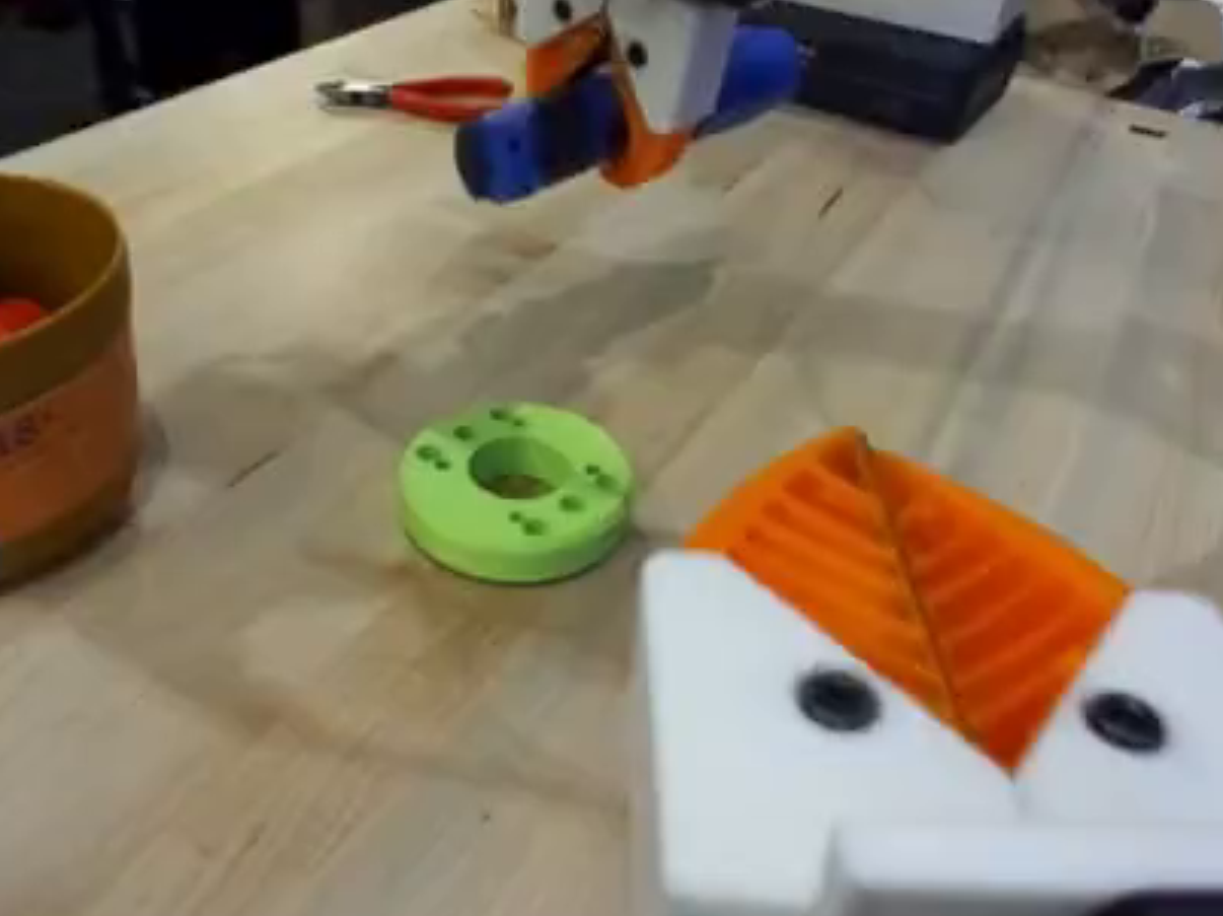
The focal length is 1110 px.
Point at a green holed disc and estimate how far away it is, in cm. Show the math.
Pixel: (515, 476)
Opposite edges: (400, 492), (628, 492)
Size in the image = 628 - 400 = 228 px
Physical size: about 8.4 cm
Depth = focal length * physical size / size in the image = 1110 * 8.4 / 228 = 40.9 cm
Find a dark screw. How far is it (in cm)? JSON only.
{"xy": [838, 704], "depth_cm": 11.4}
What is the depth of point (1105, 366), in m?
0.552
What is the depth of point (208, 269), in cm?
56.7
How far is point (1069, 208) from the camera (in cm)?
70.5
